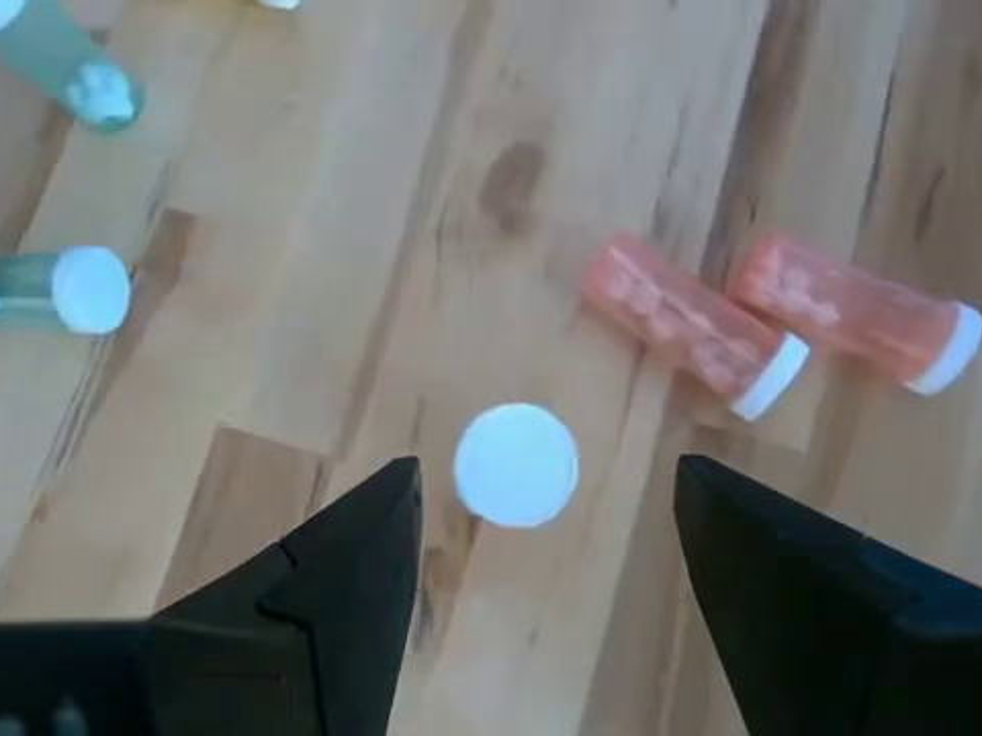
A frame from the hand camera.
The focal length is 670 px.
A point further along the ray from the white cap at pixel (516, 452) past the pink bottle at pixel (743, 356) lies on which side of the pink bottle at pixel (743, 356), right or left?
right

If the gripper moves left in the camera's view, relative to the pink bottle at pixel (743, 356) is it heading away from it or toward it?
away from it

